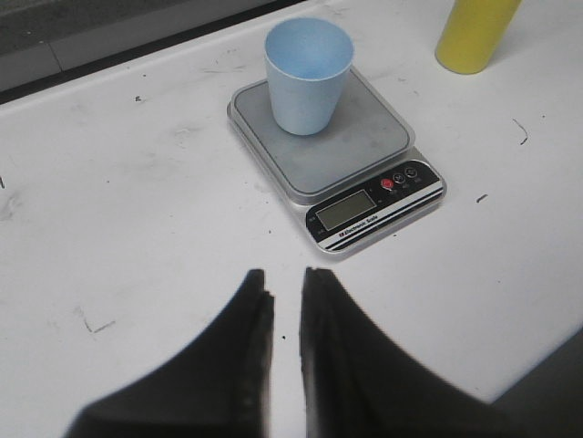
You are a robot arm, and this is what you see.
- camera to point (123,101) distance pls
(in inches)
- Estimated at 19.1 in.
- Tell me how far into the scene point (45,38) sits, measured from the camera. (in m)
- Around 0.443 m.
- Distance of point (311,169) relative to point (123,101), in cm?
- Somewhere around 22.8 cm.
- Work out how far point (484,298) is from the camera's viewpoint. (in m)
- Around 0.389 m.
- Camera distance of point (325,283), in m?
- I'd say 0.106 m.
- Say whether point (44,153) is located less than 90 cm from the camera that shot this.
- yes
